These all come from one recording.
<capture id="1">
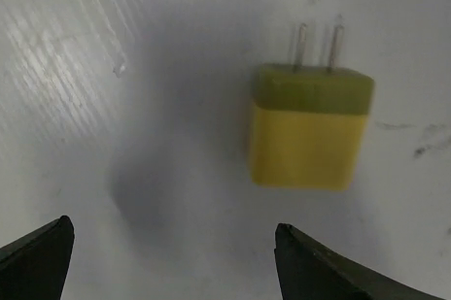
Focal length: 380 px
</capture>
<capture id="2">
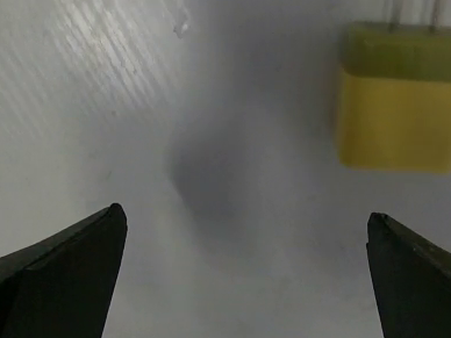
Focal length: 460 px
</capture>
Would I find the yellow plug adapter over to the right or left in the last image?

right

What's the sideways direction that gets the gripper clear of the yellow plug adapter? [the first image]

left

